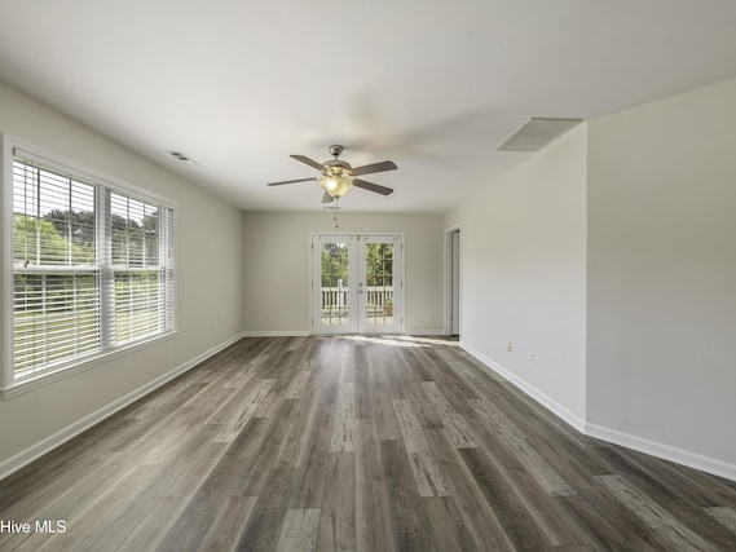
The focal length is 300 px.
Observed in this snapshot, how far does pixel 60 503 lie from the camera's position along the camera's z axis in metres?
1.61

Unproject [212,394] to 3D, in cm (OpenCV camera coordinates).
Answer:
(-162, 124, 305)

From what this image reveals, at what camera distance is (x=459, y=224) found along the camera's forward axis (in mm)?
5200

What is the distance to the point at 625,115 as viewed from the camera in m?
2.23

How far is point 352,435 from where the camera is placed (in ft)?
7.66

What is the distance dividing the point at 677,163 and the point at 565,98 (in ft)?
2.88

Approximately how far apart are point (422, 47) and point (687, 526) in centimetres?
285

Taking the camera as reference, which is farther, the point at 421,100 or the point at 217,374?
the point at 217,374

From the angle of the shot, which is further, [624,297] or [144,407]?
[144,407]

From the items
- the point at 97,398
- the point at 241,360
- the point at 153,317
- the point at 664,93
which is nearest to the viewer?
the point at 664,93

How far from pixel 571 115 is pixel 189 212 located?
4202 millimetres

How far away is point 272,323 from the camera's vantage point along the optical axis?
19.1ft

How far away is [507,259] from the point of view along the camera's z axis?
3.65 meters

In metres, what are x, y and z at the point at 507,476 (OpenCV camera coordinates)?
(0.88, 1.27, 1.89)

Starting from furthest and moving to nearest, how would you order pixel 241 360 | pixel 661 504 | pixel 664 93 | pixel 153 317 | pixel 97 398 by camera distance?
pixel 241 360 > pixel 153 317 > pixel 97 398 > pixel 664 93 > pixel 661 504

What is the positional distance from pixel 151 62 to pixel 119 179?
1.54 metres

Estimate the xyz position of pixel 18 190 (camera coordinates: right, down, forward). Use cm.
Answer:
(-230, -56, 190)

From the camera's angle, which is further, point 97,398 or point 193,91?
point 97,398

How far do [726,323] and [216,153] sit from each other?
13.8ft

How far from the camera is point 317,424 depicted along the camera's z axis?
2.49 metres

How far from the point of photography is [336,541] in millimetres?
1421

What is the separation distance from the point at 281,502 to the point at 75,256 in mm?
2416

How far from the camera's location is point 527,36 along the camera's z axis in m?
1.52
